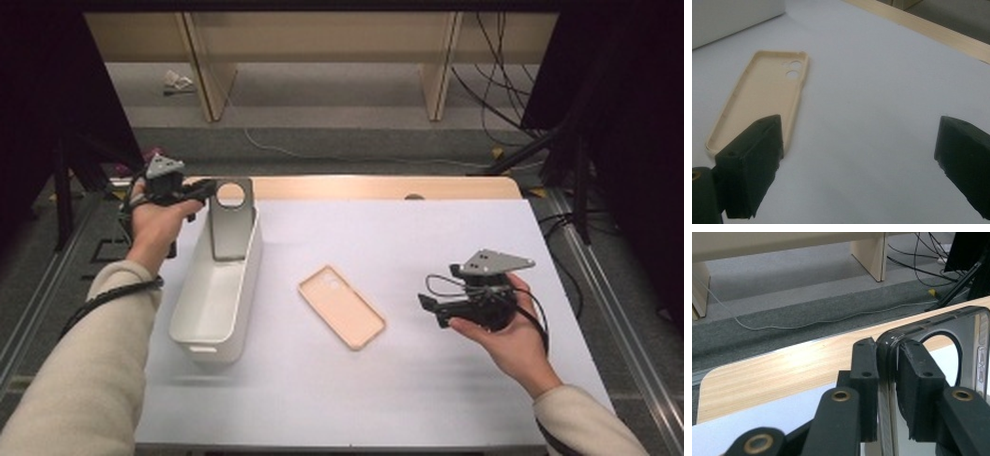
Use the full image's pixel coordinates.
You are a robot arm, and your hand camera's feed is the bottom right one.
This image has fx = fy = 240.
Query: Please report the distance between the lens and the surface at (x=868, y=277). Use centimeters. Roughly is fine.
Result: Roughly 182 centimeters.
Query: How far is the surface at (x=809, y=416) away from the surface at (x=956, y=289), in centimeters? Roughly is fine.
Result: About 138 centimeters, straight-line.
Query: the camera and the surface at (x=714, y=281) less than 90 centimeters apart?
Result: nope
